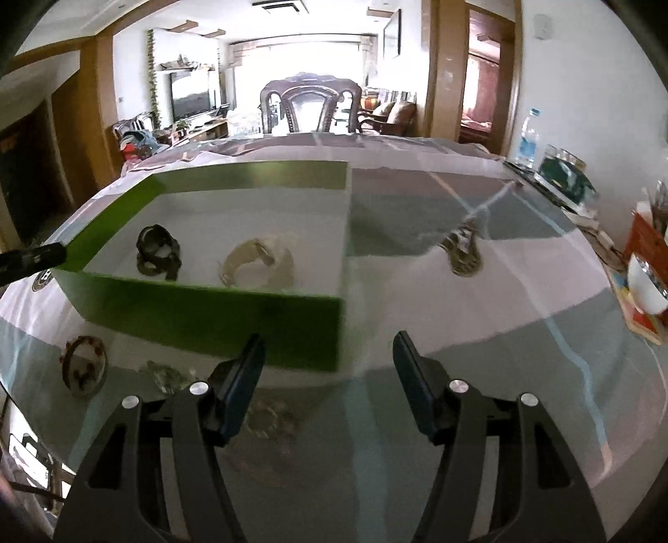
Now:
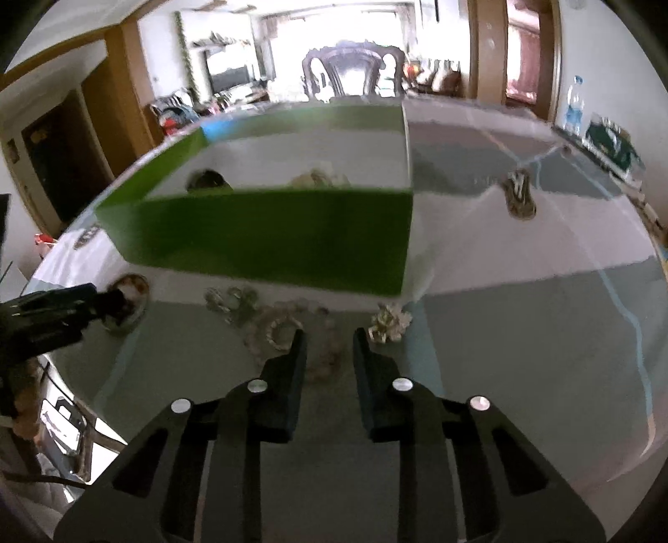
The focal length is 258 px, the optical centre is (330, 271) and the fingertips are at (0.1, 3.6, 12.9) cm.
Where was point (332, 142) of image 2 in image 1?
[279, 197]
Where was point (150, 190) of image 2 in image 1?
[102, 246]
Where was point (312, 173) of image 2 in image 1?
[256, 242]
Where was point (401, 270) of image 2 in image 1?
[338, 354]
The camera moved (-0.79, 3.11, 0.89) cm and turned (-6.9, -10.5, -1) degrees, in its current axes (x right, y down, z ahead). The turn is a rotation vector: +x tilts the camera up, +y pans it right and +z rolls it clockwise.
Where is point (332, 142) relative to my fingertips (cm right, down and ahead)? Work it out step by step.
In image 1: (279, 197)
Lens distortion: too large to triangulate
Estimated depth: about 27.9 cm
Right of the camera: about 0.2 cm
Down from the camera: about -15.3 cm
Offset = (right, down, depth) - fingertips = (0.2, -15.3, 27.9) - (0.1, 3.6, 12.9) = (0.1, -18.9, 15.0) cm
Would closing now pinch that exact spot? no
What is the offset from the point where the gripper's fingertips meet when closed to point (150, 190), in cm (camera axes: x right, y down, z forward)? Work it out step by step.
In image 1: (102, 246)
Lens distortion: too large to triangulate
Estimated depth: about 23.4 cm
Right of the camera: about -20.9 cm
Down from the camera: about -9.4 cm
Offset = (right, down, depth) - fingertips = (-20.9, -9.4, 23.4) - (0.1, 3.6, 12.9) = (-21.0, -13.0, 10.5) cm
Would closing now pinch that exact spot? no
